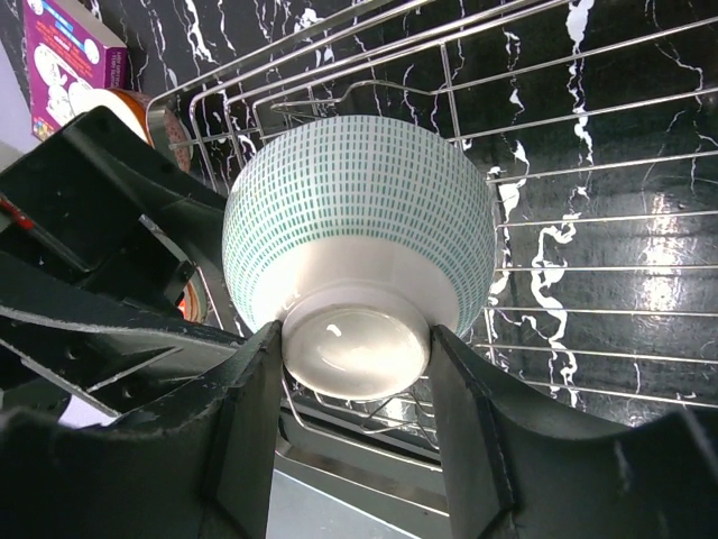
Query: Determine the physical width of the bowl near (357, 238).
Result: Around 8.3 cm across.
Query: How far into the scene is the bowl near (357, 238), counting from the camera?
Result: That's 13.2 cm.
